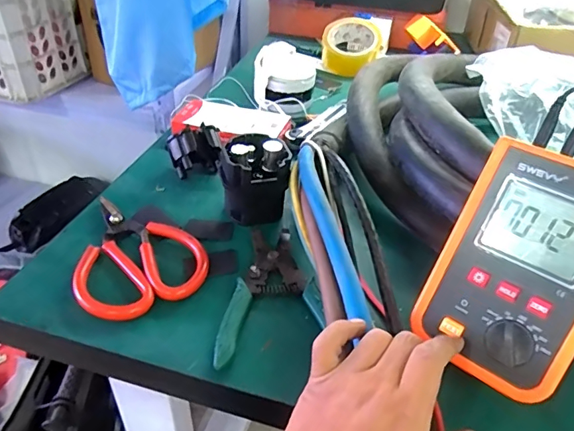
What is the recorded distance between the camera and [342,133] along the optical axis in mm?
583

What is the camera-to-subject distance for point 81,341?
361 mm

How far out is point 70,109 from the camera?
1.061 meters

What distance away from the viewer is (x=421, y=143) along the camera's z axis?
18.34 inches

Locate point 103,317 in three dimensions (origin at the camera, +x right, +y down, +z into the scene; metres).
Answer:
(-0.153, 0.084, 0.381)

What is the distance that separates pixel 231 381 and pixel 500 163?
0.246 m

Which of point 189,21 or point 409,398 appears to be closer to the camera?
point 409,398

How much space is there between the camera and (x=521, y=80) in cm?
59.6

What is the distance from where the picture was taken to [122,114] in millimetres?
1211

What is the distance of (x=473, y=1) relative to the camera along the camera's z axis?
3.346 feet

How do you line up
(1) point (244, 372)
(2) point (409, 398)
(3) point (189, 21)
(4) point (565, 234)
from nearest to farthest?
(2) point (409, 398)
(4) point (565, 234)
(1) point (244, 372)
(3) point (189, 21)

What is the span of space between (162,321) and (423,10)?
2.693ft

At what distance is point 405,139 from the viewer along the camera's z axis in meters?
0.480

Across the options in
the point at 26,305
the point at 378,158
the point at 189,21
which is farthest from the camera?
the point at 189,21

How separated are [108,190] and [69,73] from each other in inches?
24.57

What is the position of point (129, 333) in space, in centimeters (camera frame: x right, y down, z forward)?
(-12.6, 9.4, 36.7)

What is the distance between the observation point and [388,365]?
0.944 feet

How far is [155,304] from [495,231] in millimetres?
273

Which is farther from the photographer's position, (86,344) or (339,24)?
(339,24)

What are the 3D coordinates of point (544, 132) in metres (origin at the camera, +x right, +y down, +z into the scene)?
(0.184, -0.059, 0.339)

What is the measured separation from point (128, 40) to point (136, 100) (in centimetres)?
10.3

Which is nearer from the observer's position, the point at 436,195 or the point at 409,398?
the point at 409,398

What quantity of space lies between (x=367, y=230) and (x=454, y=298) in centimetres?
9.4
